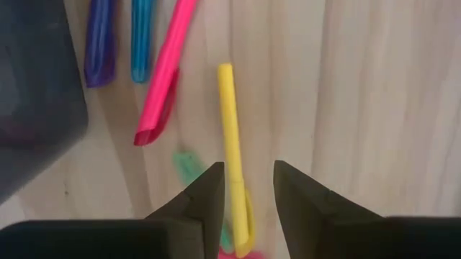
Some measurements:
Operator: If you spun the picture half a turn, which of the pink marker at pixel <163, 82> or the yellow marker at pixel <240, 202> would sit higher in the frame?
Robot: the yellow marker
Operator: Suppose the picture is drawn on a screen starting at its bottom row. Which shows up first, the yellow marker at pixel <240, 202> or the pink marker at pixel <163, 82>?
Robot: the yellow marker
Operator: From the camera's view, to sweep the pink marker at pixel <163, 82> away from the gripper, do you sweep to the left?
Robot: yes
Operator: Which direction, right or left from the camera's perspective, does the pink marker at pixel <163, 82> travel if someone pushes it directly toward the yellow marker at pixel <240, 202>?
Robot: right
